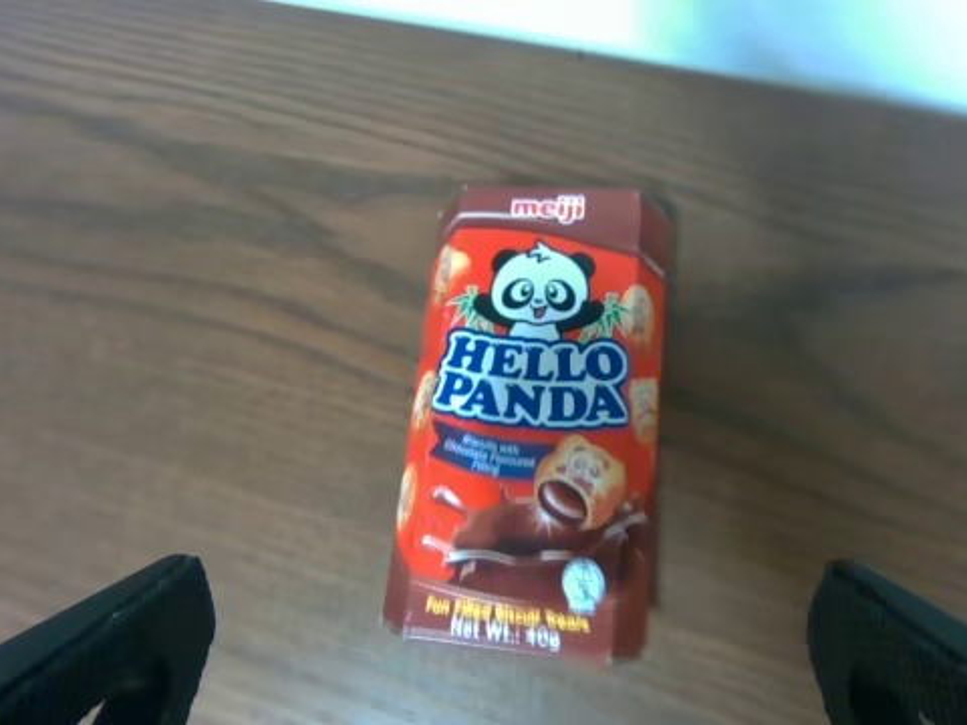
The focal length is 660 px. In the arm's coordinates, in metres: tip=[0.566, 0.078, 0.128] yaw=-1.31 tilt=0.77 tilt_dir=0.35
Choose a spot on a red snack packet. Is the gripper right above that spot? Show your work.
Red snack packet: at (524, 552)
Spot straight below the gripper: (528, 584)
Offset right in the picture ≈ -0.001 m
Offset up in the picture ≈ 0.009 m
Picture right, in the arm's axes = (cos(yaw), sin(yaw)) = (cos(-1.31), sin(-1.31)) = (0.258, -0.966)
Picture up, in the arm's axes = (-sin(yaw), cos(yaw)) = (0.966, 0.258)
Move = offset right × picture right + offset up × picture up = -0.001 × (0.258, -0.966) + 0.009 × (0.966, 0.258) = (0.008, 0.003) m
Goal = tip + move = (0.566, 0.078) + (0.008, 0.003) = (0.574, 0.081) m
Length of the move = √(0.008² + 0.003²) = 0.009 m
Lined up (within 0.02 m)? 0.009 < 0.02, so yes
